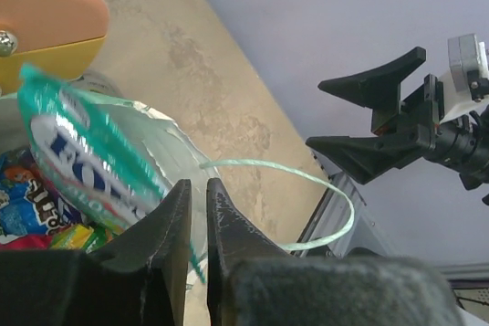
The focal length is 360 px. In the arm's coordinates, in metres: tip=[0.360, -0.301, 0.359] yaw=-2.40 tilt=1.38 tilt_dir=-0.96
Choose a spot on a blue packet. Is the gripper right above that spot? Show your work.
Blue packet: at (26, 209)
Going straight down, the gripper lands at: (25, 269)
Error right in the image ≈ -0.034 m
Error up in the image ≈ 0.028 m
Image right, in the arm's axes = (cos(yaw), sin(yaw)) = (cos(-2.40), sin(-2.40)) = (-0.737, -0.675)
Image up, in the arm's axes = (-sin(yaw), cos(yaw)) = (0.675, -0.737)
Move = error right · image right + error up · image up = -0.034 · (-0.737, -0.675) + 0.028 · (0.675, -0.737) = (0.044, 0.002) m
Target = tip + move = (0.360, -0.301) + (0.044, 0.002) = (0.404, -0.299) m
Distance to move = √(0.044² + 0.002²) = 0.044 m
Lined up (within 0.02 m)? 0.044 ≥ 0.02, so no
